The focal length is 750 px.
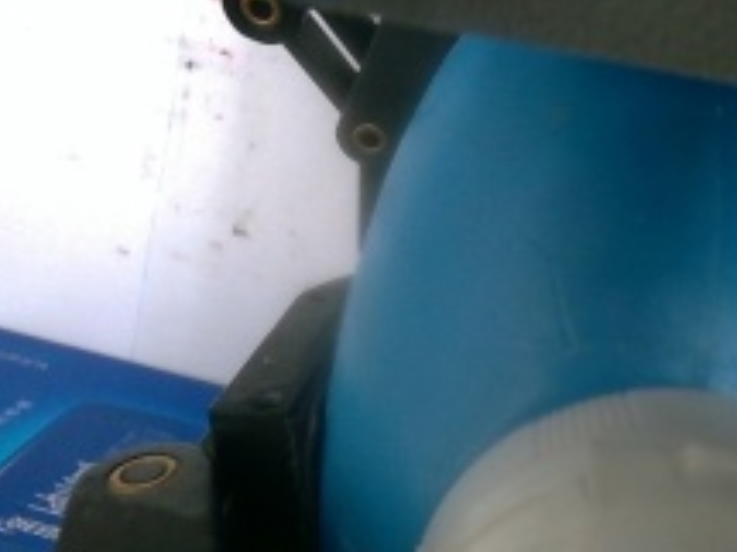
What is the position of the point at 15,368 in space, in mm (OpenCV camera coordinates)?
(-154, 42, 367)

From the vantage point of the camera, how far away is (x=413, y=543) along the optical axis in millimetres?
70

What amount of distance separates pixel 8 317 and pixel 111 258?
0.06 metres

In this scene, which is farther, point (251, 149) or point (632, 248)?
point (251, 149)

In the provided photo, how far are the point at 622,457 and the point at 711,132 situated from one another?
32 millimetres

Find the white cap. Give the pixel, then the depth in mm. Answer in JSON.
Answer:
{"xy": [677, 550], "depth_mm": 45}

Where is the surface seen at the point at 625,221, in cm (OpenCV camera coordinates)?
(2.3, -0.5, 6.4)

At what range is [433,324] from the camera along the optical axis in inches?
2.77

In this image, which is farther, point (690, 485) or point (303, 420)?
point (303, 420)

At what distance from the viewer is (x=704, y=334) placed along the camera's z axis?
0.06 meters

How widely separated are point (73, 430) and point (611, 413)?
30.4 cm

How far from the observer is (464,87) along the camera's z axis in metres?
0.08

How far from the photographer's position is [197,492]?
71mm

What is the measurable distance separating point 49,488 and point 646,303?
0.885ft

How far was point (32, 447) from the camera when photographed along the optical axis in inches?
12.12

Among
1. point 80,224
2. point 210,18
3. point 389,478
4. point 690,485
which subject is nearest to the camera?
point 690,485

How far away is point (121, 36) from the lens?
35.4cm

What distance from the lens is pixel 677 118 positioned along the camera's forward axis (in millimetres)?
65
